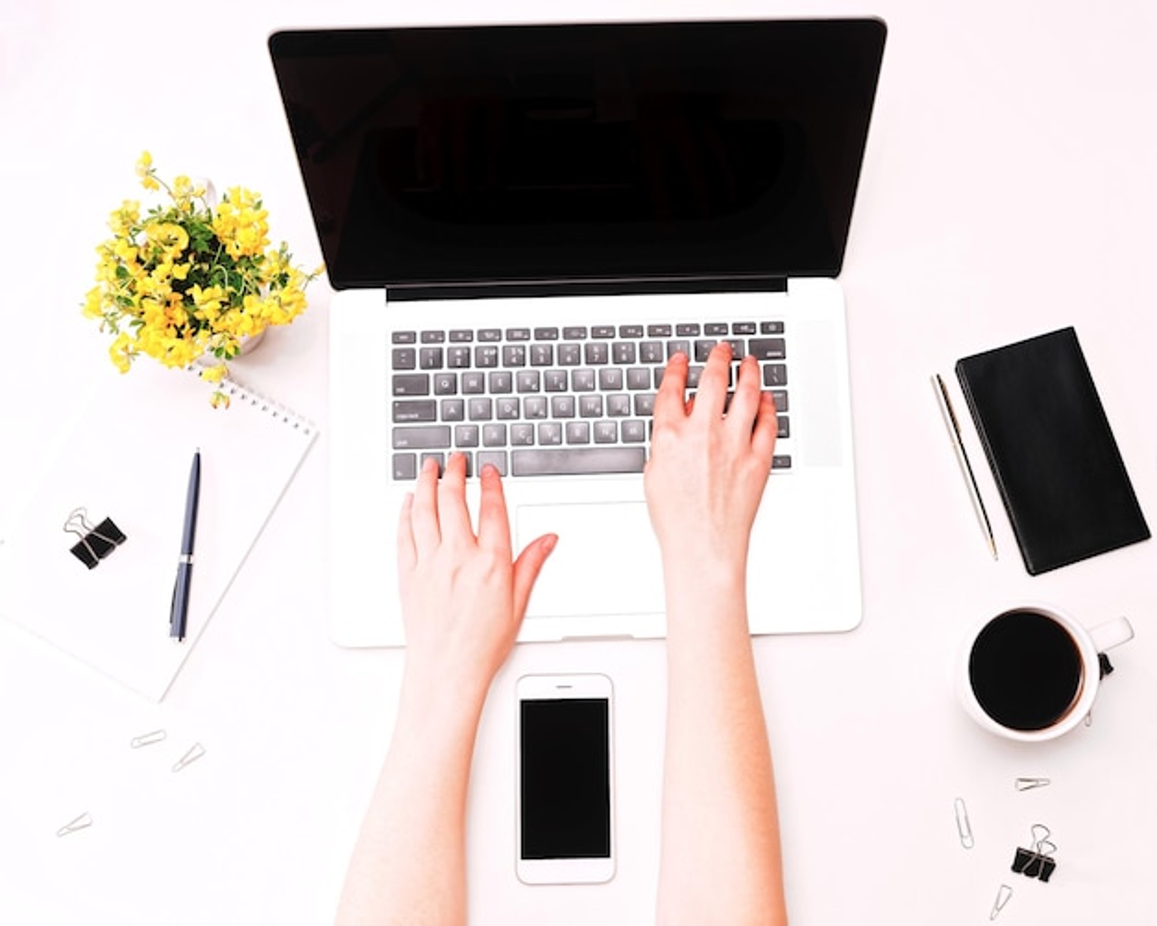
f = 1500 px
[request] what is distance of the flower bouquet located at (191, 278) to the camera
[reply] roughly 96.3 cm
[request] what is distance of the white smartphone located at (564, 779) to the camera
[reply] roughly 99.6 cm
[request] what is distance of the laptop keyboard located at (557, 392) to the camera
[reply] roughly 102.3 cm
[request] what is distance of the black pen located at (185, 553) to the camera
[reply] roughly 101.7 cm
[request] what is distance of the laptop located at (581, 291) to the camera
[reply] roughly 103.0 cm
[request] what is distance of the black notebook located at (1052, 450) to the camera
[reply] roughly 102.2 cm
